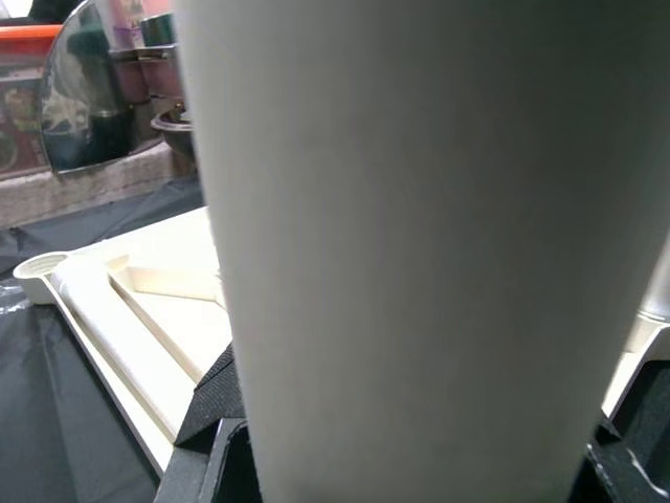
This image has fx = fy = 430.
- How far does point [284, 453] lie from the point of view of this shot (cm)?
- Approximately 6.1 centimetres.
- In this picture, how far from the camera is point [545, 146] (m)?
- The camera is 0.038 metres from point [545, 146].
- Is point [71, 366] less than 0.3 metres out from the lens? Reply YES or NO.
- NO
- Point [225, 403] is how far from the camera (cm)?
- The camera is 7.1 centimetres from point [225, 403].
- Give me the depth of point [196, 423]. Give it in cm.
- The camera is 6.8 centimetres from point [196, 423].
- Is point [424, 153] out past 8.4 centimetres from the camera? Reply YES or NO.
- NO
